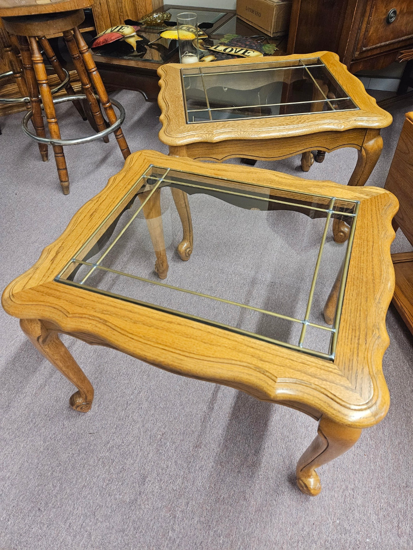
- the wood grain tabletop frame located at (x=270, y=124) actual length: 57.0 centimeters
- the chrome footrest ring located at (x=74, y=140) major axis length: 36.7 centimeters
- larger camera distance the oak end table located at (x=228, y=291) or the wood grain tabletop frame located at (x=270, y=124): The wood grain tabletop frame
